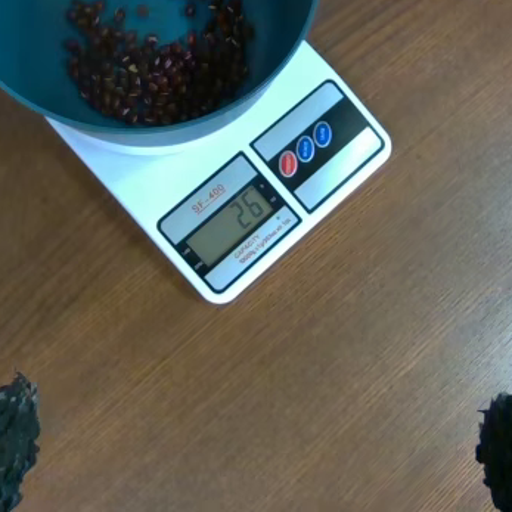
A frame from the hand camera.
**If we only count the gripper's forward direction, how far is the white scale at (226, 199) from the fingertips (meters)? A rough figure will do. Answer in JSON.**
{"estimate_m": 0.20}

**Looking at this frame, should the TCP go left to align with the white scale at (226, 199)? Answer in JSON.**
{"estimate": true}

